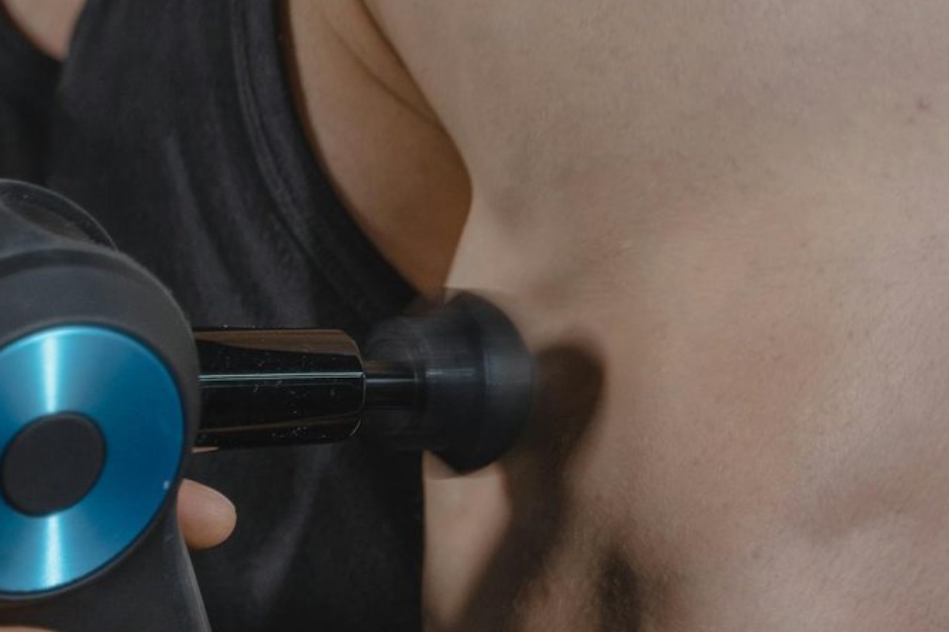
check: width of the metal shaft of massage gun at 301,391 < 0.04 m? yes
